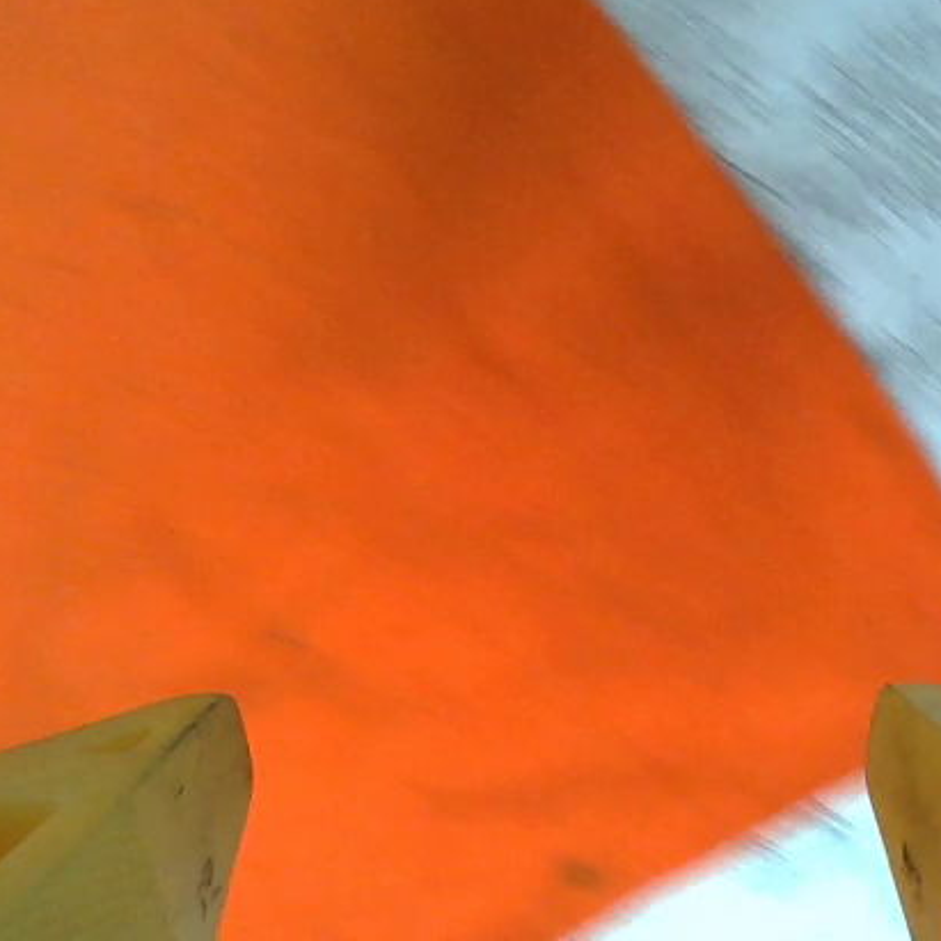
Question: Which way should the end effector shift to line up with the shirt at pixel (x=381, y=413), left or right? Format: JSON
Answer: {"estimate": "left"}

Question: If the gripper moves 22cm in the direction it points, is it still short of the shirt at pixel (x=381, y=413), or not? Format: JSON
Answer: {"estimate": false}

